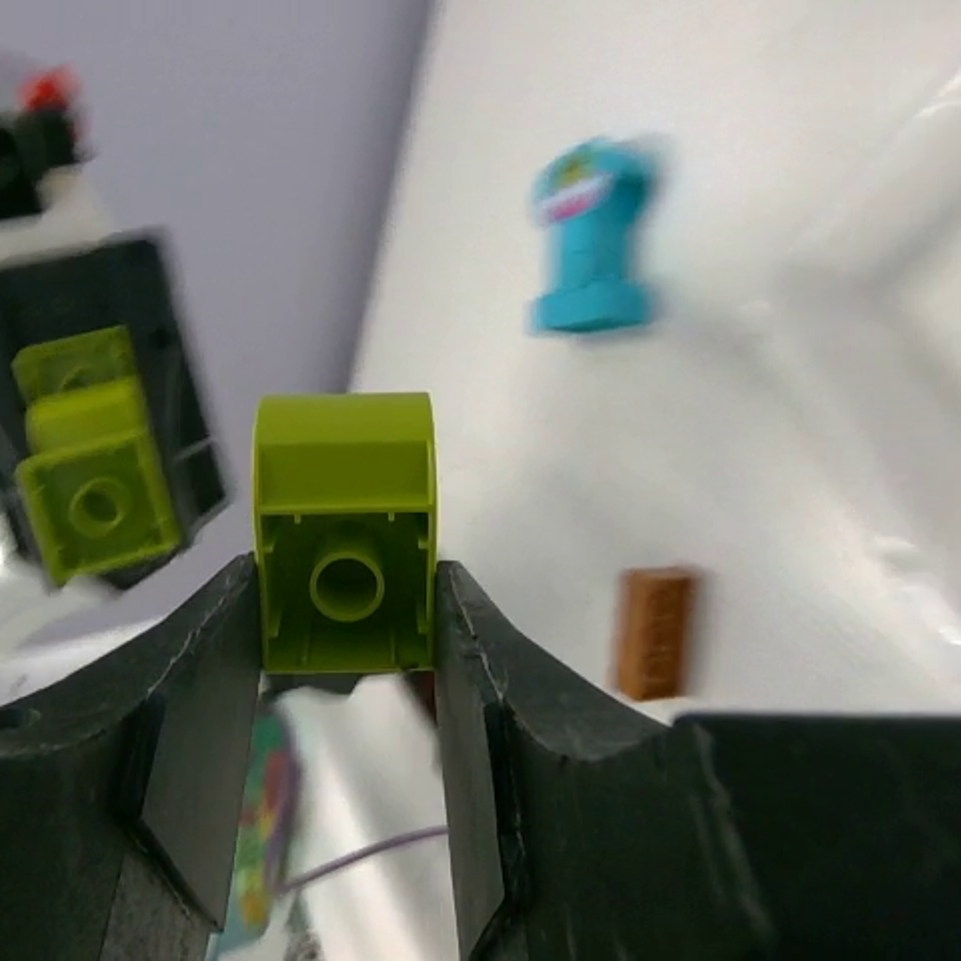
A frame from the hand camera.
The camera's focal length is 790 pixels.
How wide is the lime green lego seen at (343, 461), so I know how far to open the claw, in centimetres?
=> approx. 3.2cm
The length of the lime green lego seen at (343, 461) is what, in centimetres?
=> approx. 5.1cm
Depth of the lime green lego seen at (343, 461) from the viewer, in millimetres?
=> approx. 141mm
